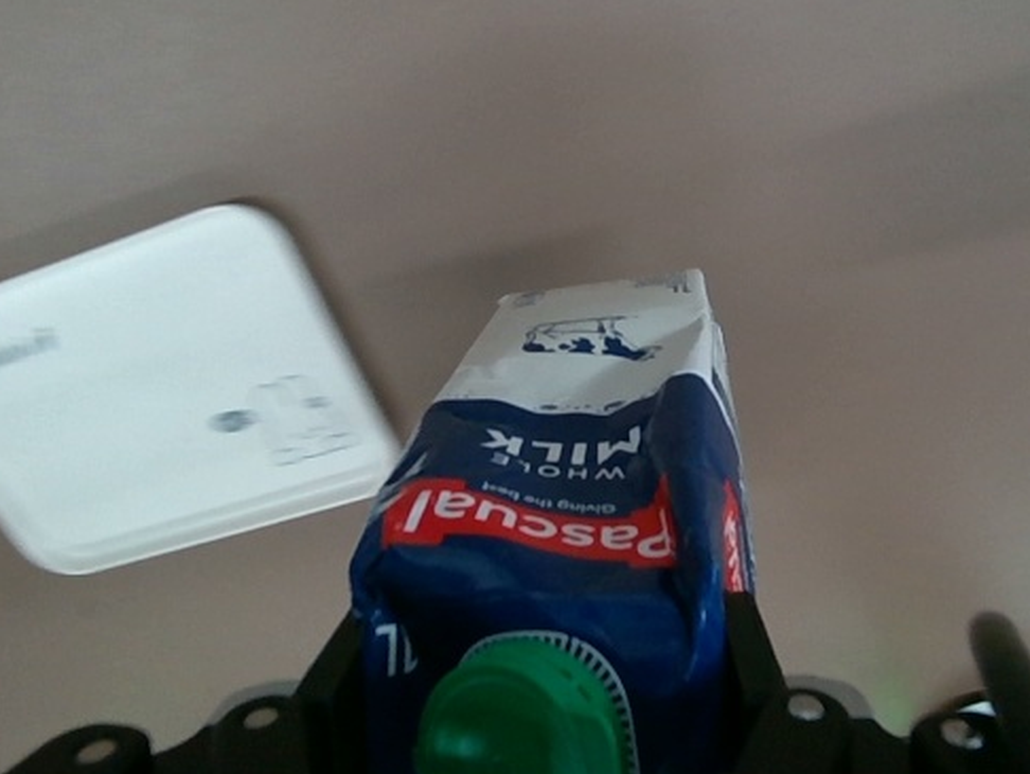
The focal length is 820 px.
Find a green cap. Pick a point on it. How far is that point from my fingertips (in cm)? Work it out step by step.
Where the fingertips would meet: pixel (555, 624), depth ≈ 16.4 cm
Green cap: pixel (522, 730), depth ≈ 11.2 cm
Forward = object depth - fingertip depth = 11.2 - 16.4 = -5.2 cm
Right of the fingertips ≈ -0.1 cm
Down from the fingertips ≈ -0.4 cm
Distance = √(forward² + right² + down²) = √((-5.2)² + (-0.1)² + (-0.4)²) = 5.2 cm
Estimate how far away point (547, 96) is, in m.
0.457
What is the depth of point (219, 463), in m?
0.568
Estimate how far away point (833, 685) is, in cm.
63.6
